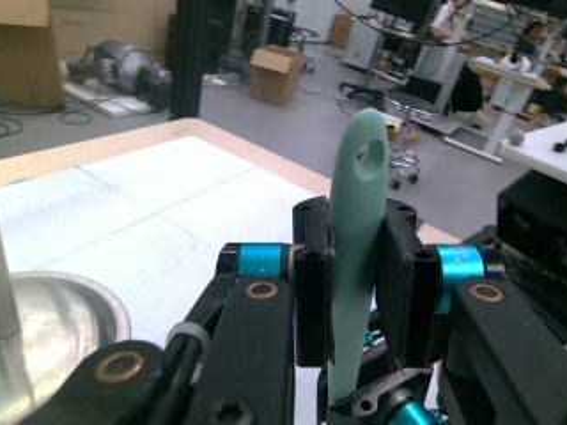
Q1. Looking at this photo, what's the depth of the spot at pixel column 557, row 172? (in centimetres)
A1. Approximately 13.2 cm.

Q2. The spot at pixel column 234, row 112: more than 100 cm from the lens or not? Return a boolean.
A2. True

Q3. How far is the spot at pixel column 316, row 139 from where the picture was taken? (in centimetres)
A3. Estimated at 251.9 cm.

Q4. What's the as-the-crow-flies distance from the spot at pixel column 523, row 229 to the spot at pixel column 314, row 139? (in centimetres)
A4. It comes to 241.8 cm.

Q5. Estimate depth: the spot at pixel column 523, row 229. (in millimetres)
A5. Looks like 148 mm.

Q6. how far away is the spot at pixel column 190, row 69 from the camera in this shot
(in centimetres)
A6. Roughly 128.3 cm from the viewpoint.

